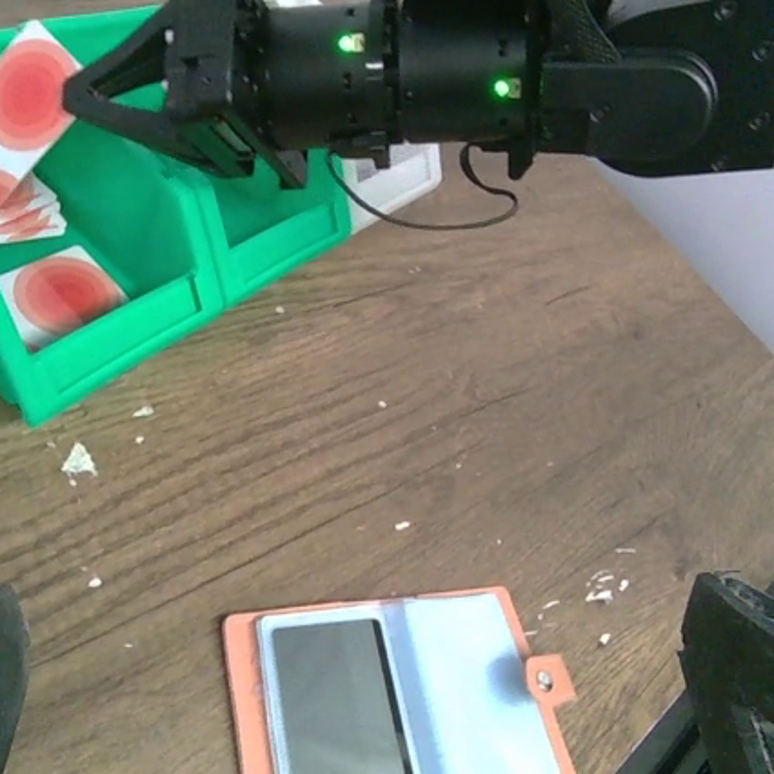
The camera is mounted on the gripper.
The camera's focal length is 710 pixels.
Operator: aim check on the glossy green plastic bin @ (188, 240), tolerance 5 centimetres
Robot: No
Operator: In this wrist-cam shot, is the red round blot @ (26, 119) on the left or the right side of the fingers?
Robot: left
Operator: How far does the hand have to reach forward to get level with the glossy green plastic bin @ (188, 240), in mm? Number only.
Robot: 279
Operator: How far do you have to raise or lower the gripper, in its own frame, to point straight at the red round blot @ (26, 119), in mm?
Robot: 38 up
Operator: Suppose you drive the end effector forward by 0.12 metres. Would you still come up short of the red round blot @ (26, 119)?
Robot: Yes
